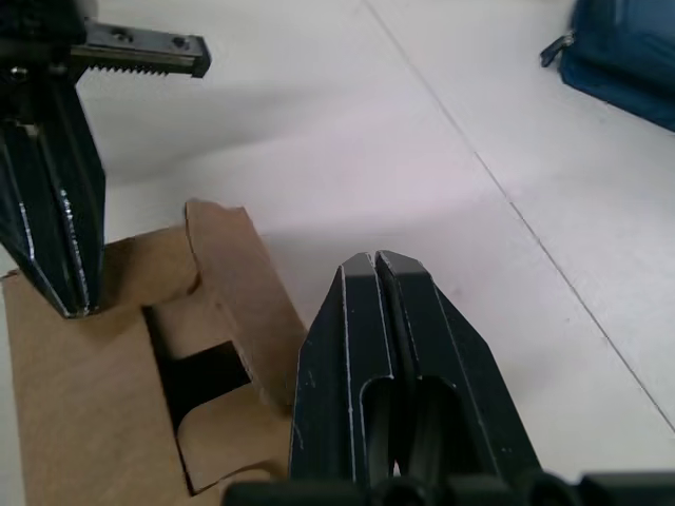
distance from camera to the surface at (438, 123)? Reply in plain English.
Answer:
From where the picture was taken, the surface at (438, 123) is about 0.277 m away.
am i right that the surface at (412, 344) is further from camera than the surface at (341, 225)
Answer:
nope
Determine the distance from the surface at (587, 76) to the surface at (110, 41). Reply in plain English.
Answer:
Taking depth into account, the surface at (587, 76) and the surface at (110, 41) are 0.344 m apart.
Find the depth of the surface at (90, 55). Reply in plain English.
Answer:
The camera sees the surface at (90, 55) at a depth of 0.135 m.
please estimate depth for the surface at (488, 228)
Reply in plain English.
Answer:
The depth of the surface at (488, 228) is 0.235 m.
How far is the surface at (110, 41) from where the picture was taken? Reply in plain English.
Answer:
Judging by eye, the surface at (110, 41) is 0.137 m from the camera.
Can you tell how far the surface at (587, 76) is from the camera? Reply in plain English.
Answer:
The estimated depth of the surface at (587, 76) from the camera is 0.328 m.
